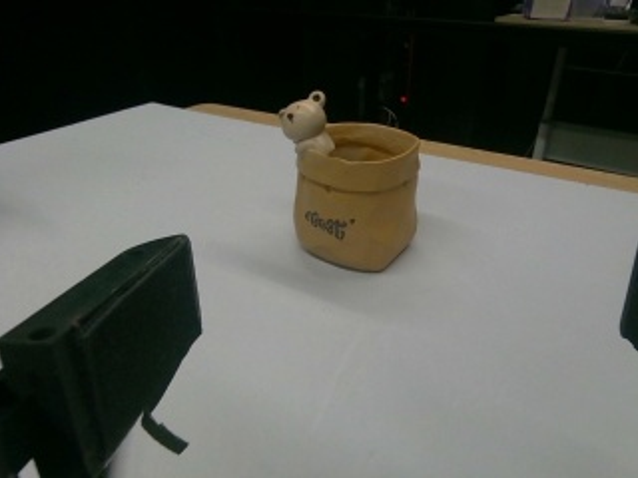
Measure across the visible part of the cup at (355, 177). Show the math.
Actual size ~ 10.4 cm
Opposite edges: (348, 124), (369, 271)
Size in the image = sqrt((369 - 348)**2 + (271 - 124)**2) = 148 px
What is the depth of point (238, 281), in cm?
27.6
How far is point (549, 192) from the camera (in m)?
0.388
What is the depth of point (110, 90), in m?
1.276
